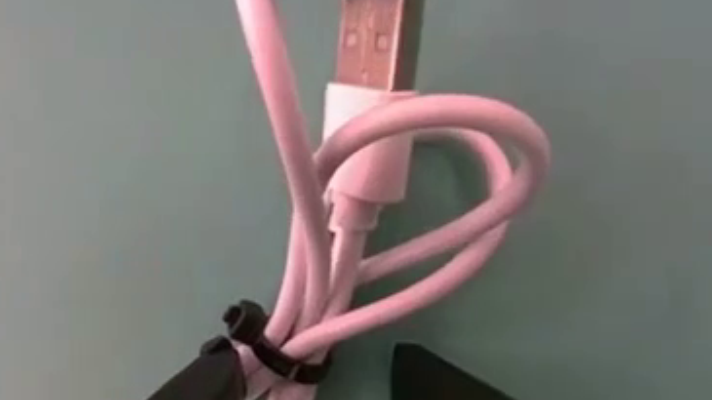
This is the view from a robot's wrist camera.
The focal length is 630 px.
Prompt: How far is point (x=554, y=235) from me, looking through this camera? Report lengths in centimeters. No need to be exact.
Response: 14

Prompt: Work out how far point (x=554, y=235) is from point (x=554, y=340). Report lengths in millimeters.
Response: 22

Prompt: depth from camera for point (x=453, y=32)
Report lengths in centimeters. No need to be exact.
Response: 14

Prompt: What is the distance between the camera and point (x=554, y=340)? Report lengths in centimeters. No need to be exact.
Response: 14

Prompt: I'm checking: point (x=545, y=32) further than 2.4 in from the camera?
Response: Yes.

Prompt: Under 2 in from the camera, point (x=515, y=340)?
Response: No.

